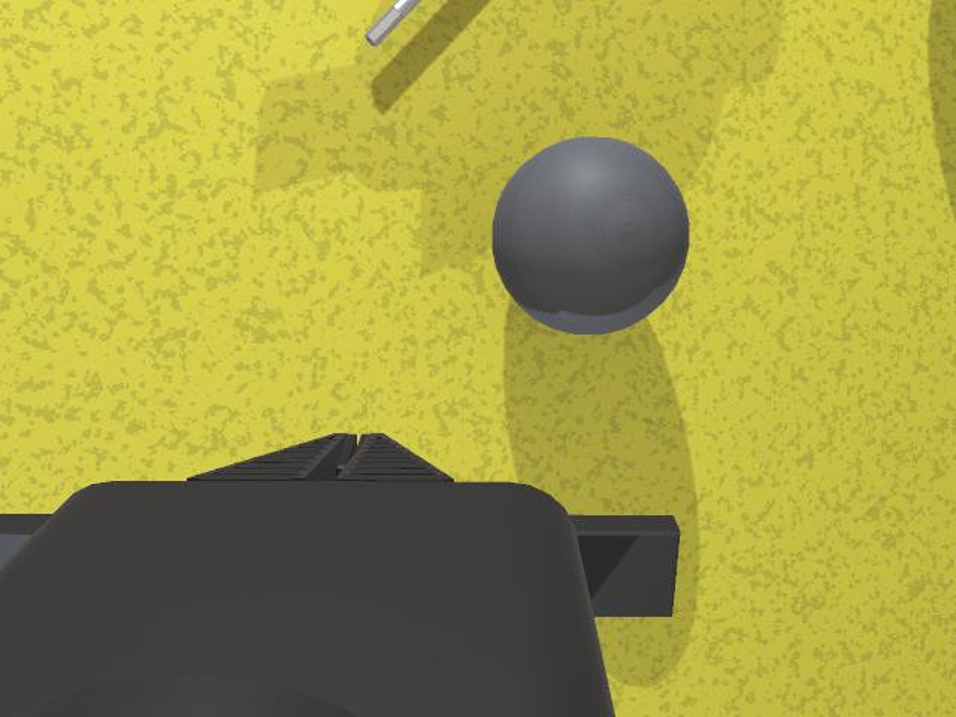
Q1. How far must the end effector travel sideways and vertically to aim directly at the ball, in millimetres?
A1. right 49, then up 44

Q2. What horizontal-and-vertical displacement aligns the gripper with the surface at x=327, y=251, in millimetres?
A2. left 12, then up 34

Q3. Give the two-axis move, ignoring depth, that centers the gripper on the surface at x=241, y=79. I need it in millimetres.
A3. left 32, then up 75

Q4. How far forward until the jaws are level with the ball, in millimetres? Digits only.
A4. 12

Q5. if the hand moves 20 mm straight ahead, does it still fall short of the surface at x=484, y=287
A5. yes

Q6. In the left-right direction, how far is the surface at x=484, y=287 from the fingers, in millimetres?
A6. right 27

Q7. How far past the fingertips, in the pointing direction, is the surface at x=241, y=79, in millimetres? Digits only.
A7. 50

